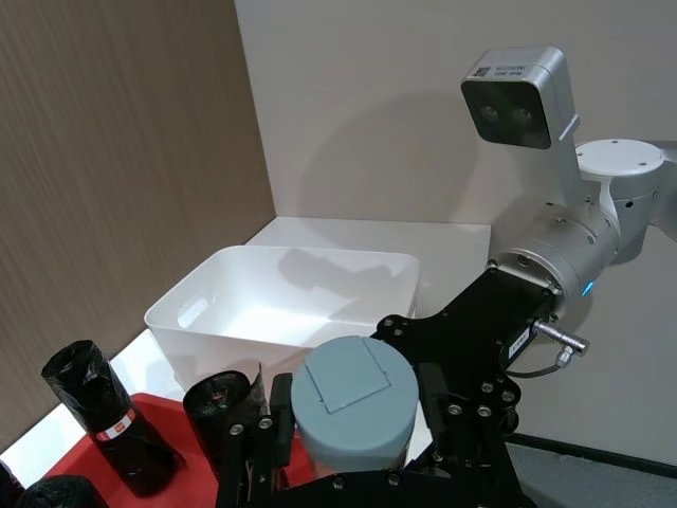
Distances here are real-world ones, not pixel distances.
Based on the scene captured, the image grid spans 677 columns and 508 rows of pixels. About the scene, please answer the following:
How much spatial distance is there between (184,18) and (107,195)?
32.6 centimetres

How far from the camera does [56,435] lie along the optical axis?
489 millimetres

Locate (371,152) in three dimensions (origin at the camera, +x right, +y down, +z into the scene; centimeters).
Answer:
(6.3, -19.2, 83.1)

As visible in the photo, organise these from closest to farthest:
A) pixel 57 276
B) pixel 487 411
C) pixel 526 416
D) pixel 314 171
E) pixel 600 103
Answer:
pixel 487 411
pixel 57 276
pixel 600 103
pixel 314 171
pixel 526 416

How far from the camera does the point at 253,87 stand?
851 millimetres

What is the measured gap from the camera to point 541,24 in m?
0.64

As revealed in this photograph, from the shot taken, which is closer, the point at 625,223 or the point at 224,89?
the point at 625,223

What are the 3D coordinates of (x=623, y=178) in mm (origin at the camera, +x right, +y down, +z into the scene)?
(189, -48, 276)

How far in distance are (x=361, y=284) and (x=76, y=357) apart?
13.67 inches

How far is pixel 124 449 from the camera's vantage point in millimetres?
366

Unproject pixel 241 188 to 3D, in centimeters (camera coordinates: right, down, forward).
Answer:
(-20.4, -12.5, 86.2)

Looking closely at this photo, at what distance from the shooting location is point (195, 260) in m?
0.75

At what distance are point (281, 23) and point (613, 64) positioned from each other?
55.8 cm

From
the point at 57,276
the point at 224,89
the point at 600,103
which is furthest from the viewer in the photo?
the point at 224,89

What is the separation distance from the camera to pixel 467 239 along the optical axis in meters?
0.80

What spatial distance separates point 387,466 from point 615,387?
101.1 cm

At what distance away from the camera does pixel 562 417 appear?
102.9cm

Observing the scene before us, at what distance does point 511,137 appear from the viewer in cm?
21.5

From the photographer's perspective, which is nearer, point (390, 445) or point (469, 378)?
point (390, 445)

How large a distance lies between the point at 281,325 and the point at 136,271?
23.7 cm

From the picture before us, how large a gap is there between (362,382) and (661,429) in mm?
1130

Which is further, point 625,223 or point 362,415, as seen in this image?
point 625,223

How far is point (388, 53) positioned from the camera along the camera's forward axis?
2.390ft
